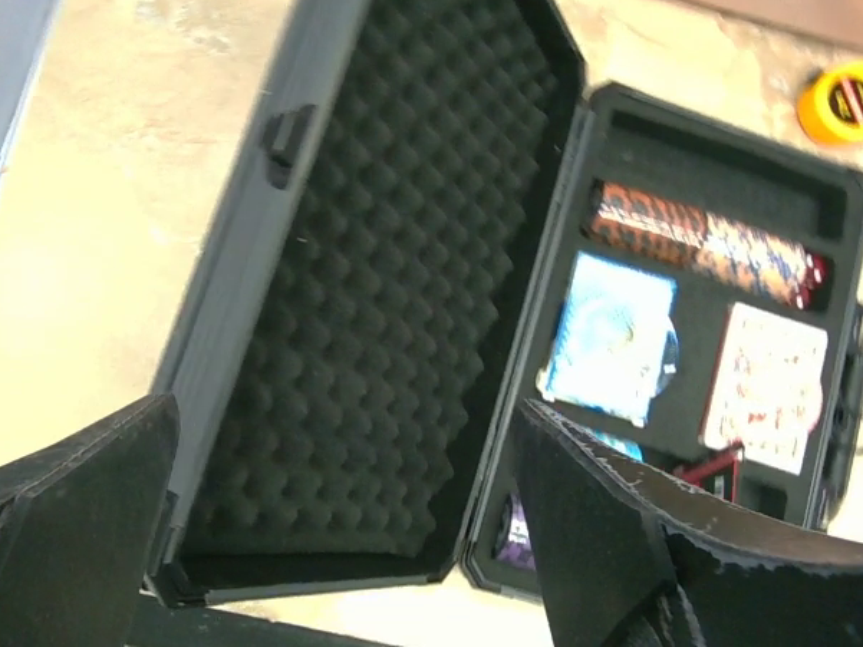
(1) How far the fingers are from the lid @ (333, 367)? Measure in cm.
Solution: roughly 14.4 cm
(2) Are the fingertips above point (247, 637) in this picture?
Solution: yes
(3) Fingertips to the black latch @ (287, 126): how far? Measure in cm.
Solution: roughly 12.1 cm
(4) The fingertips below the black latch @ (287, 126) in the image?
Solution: yes
